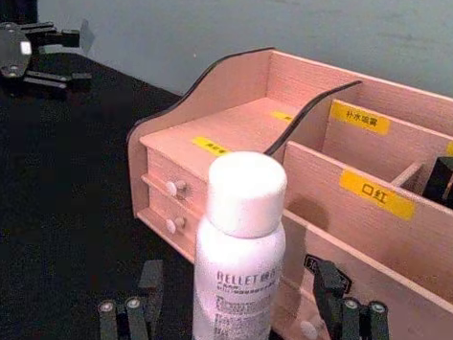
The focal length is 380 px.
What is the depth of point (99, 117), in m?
0.563
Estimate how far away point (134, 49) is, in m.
0.715
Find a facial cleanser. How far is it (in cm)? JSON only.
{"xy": [237, 258], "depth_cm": 16.4}
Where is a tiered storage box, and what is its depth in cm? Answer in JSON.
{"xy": [234, 129], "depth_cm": 35.2}
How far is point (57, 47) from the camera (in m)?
0.920
